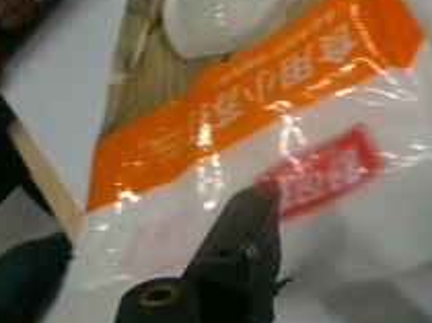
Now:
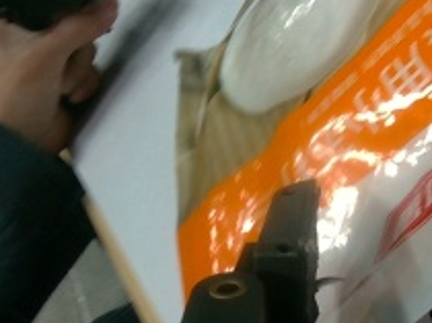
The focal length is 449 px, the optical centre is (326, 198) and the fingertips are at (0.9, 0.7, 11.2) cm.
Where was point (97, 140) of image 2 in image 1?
[28, 68]
